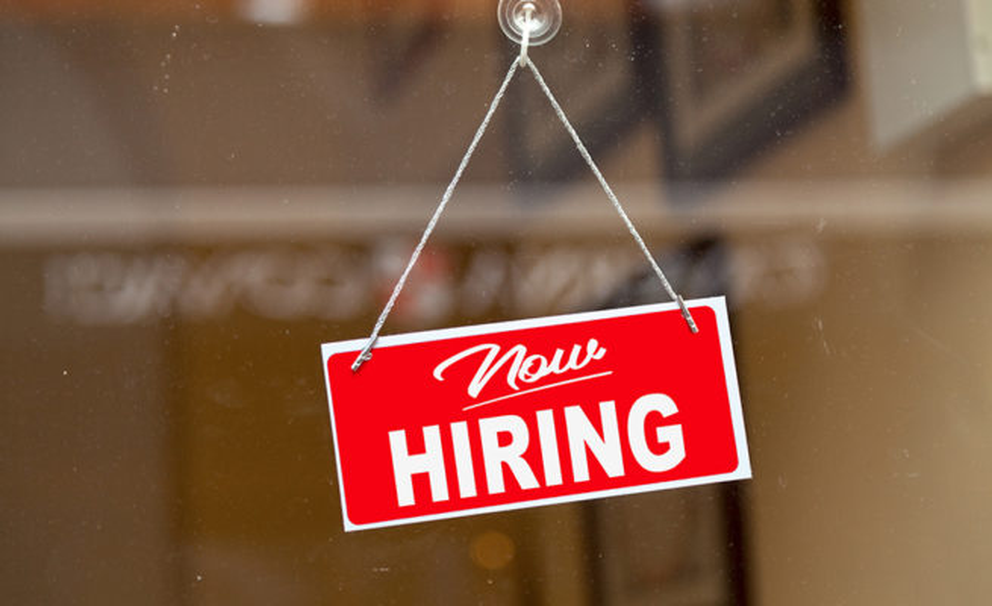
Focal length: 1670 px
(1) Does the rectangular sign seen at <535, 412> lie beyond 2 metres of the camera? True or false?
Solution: False
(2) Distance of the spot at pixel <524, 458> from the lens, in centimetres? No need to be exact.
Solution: 111 centimetres
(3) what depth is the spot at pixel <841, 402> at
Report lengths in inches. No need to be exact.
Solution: 46 inches
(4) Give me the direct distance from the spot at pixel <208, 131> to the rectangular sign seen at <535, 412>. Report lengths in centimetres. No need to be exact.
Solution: 29 centimetres
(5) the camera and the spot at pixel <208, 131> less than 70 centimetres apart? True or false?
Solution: False
